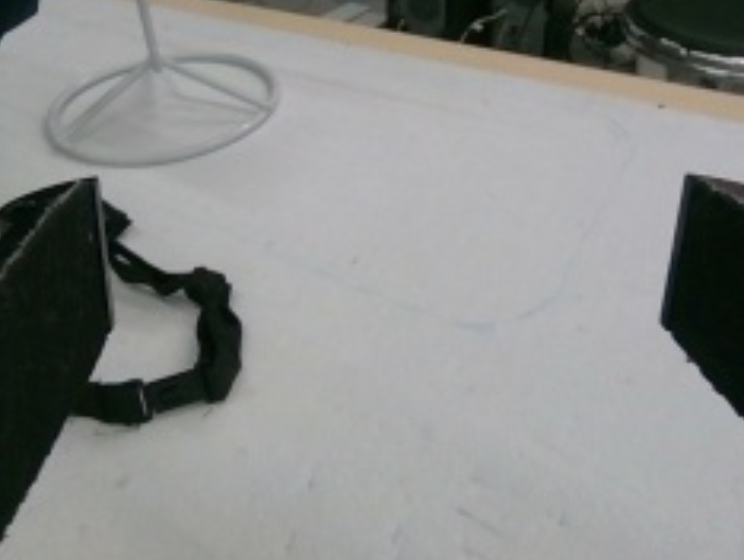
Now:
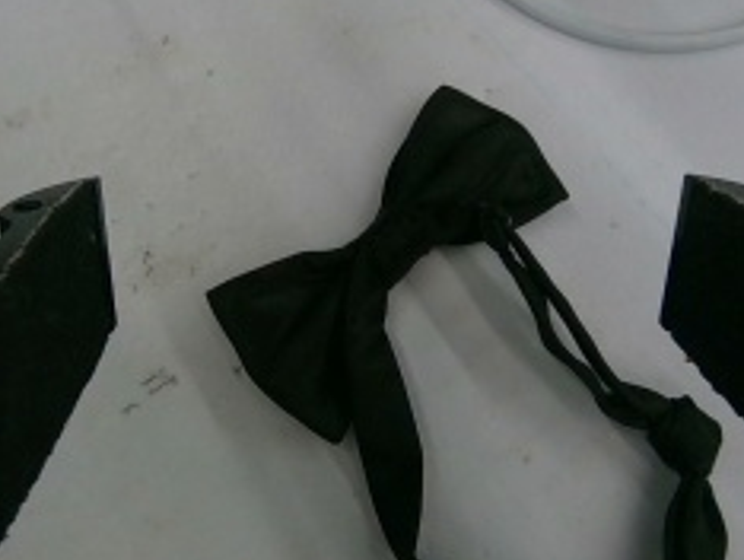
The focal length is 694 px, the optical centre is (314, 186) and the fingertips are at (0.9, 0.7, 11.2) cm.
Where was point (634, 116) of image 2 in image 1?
[180, 189]
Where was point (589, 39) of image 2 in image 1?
[145, 165]
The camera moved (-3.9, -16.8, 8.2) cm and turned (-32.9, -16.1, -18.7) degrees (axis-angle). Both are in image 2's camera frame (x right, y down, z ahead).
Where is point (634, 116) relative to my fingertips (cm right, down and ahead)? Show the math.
Same point in image 1: (180, 189)
Lens distortion: small
With the camera's turn undone = (180, 189) rotated by (32.9, 16.1, 18.7) degrees = (455, -270)
Parallax in y = -270 − 116 = -386 px
Pixels from centre = -270 − 186 = -456 px
Depth = (focal length × move down − pixels from centre × move ahead) / parallax = (694 × (-16.8) − (-456) × 8.2) / (-386) = (-11659.2 − (-3739.2)) / (-386) = -7920 / (-386) = 20.5 cm
Right of the camera = (x − centre x) × depth / focal length = (634 − 314) × 20.5 / 694 = 9.5 cm
Down from the camera = (y − centre y) × depth / focal length = (116 − 186) × 20.5 / 694 = -2.1 cm
From the fingertips = (right, down, depth) − fingertips = (9.5, -2.1, 20.5) − (0.9, 0.7, 11.2) = (8.6, -2.8, 9.3) cm
Between the fingers? no
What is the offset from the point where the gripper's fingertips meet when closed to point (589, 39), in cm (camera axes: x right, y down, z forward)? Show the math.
Same point in image 1: (145, 165)
Lens distortion: small
With the camera's turn undone = (145, 165) rotated by (32.9, 16.1, 18.7) degrees = (425, -315)
Parallax in y = -315 − 39 = -354 px
Pixels from centre = -315 − 186 = -501 px
Depth = (focal length × move down − pixels from centre × move ahead) / parallax = (694 × (-16.8) − (-501) × 8.2) / (-354) = (-11659.2 − (-4108.2)) / (-354) = -7551 / (-354) = 21.3 cm
Right of the camera = (x − centre x) × depth / focal length = (589 − 314) × 21.3 / 694 = 8.4 cm
Down from the camera = (y − centre y) × depth / focal length = (39 − 186) × 21.3 / 694 = -4.5 cm
From the fingertips = (right, down, depth) − fingertips = (8.4, -4.5, 21.3) − (0.9, 0.7, 11.2) = (7.5, -5.2, 10.1) cm
Between the fingers? no
